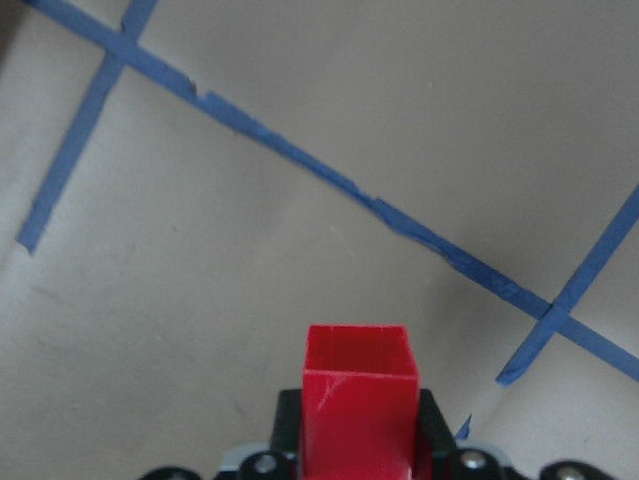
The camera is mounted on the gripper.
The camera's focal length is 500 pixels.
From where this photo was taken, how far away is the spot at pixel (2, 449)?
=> 261 mm.
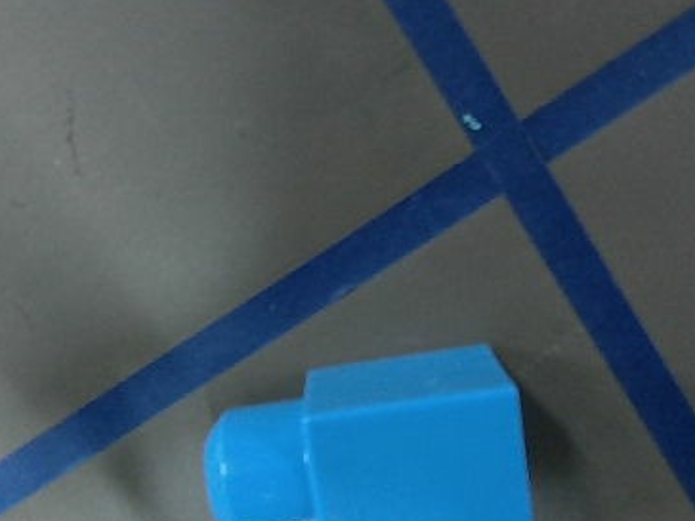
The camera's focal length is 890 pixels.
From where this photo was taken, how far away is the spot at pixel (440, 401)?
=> 151 mm.
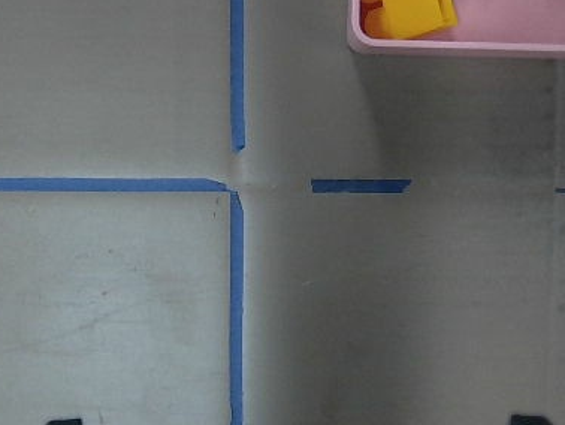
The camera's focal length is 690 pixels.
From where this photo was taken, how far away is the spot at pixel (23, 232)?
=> 519 mm.
